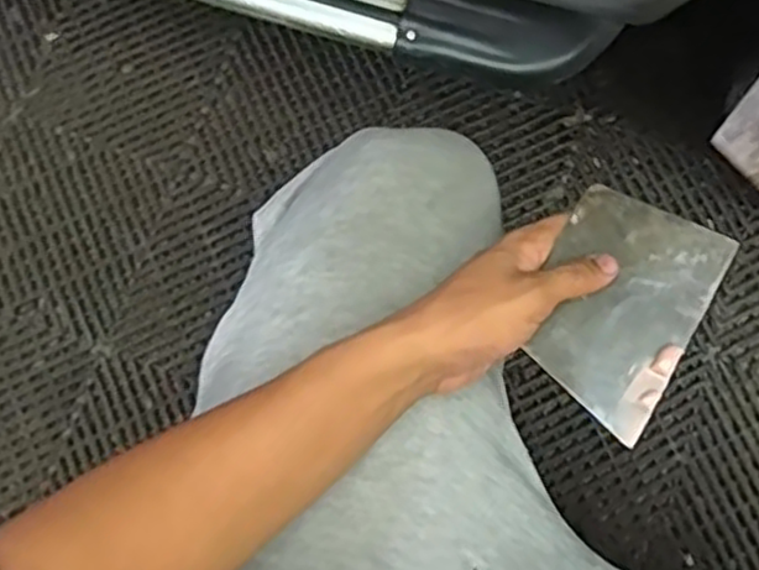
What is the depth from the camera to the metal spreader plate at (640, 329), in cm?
51.0
